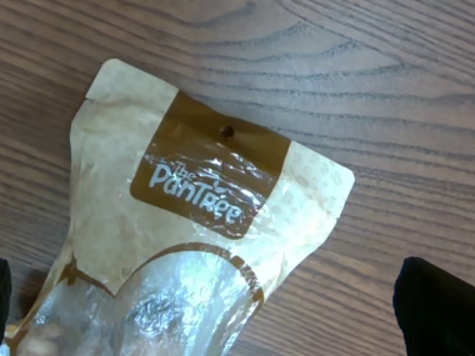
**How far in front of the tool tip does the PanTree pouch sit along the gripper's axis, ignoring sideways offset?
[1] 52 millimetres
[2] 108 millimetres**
2

